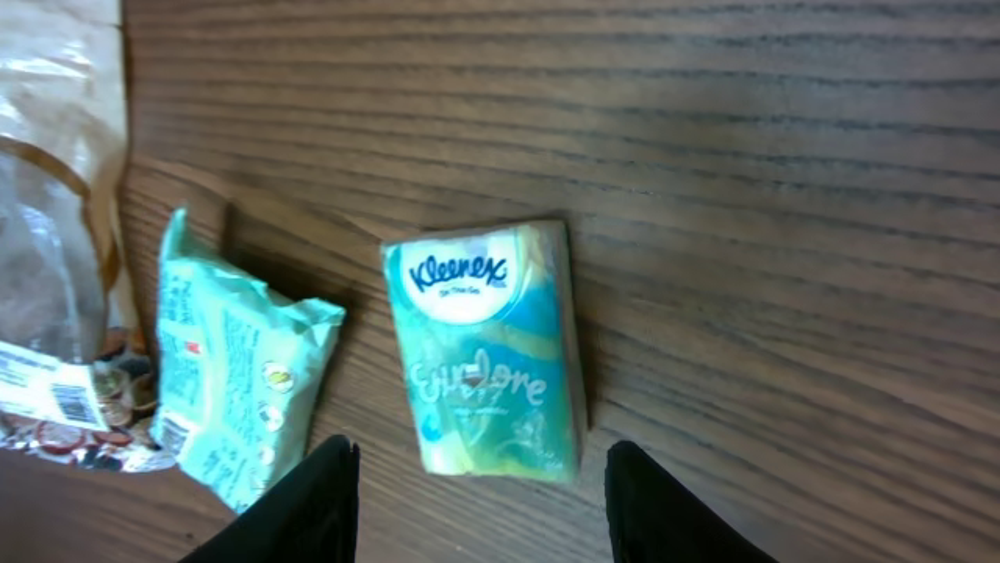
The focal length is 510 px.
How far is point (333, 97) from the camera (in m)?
0.175
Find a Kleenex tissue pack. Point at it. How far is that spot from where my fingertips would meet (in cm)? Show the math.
Where the fingertips would meet: pixel (494, 464), depth ≈ 9.5 cm
Kleenex tissue pack: pixel (488, 352), depth ≈ 13.7 cm
Forward = object depth - fingertip depth = 13.7 - 9.5 = 4.2 cm
Right of the fingertips ≈ -0.2 cm
Down from the fingertips ≈ -1.5 cm
Straight-line distance = √(forward² + right² + down²) = √(4.2² + (-0.2)² + (-1.5)²) = 4.5 cm
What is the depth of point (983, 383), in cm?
12.5
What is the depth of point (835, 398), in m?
0.138
